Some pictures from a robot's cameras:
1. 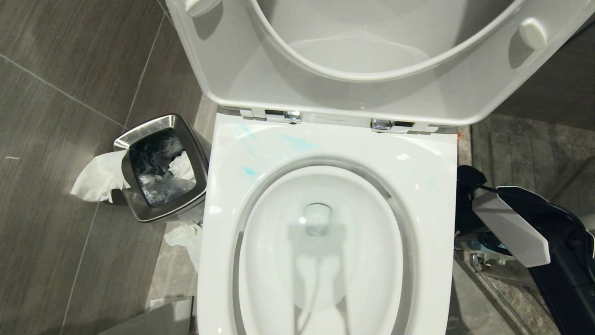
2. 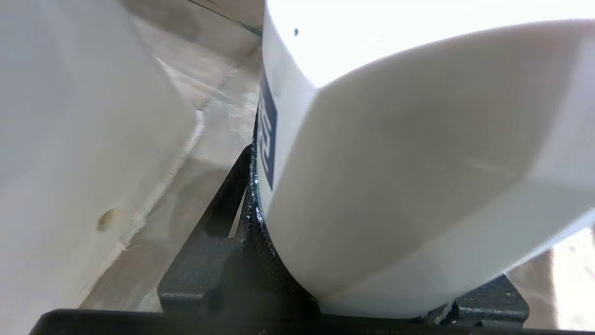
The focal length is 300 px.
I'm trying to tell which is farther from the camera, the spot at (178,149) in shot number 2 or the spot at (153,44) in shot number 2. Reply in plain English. The spot at (153,44) in shot number 2 is farther.
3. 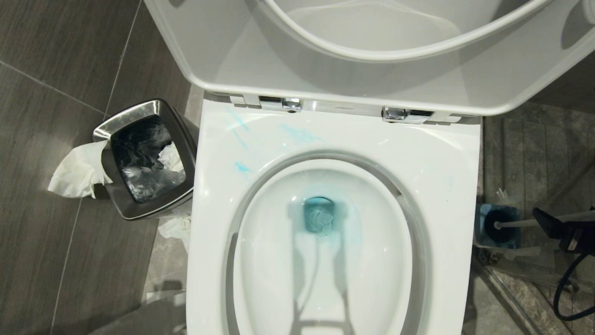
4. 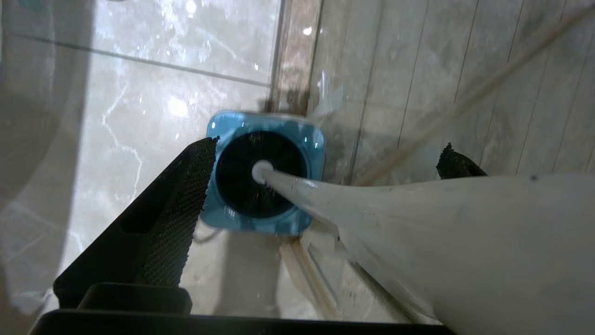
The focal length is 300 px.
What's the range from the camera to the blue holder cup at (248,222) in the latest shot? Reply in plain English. I'd estimate 0.267 m.
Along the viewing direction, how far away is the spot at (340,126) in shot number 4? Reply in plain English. 0.458 m from the camera.
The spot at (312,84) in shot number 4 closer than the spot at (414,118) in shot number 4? Yes
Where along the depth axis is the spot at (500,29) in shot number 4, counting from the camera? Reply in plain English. The spot at (500,29) in shot number 4 sits about 0.503 m away.
